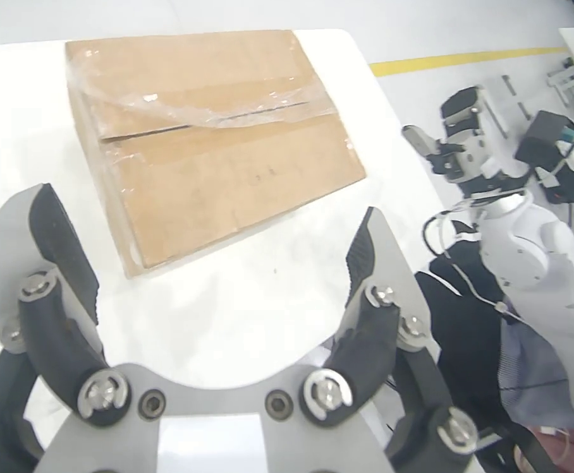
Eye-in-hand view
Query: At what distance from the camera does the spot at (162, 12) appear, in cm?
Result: It's 115 centimeters away.
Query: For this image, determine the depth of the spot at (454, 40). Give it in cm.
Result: Somewhere near 272 centimeters.
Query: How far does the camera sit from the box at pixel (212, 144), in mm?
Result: Close to 294 millimeters.
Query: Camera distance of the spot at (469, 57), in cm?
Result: 277 centimeters.
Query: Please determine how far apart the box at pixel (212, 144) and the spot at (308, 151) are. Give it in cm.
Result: Around 12 centimeters, point to point.
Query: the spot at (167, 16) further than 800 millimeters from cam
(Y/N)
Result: Y
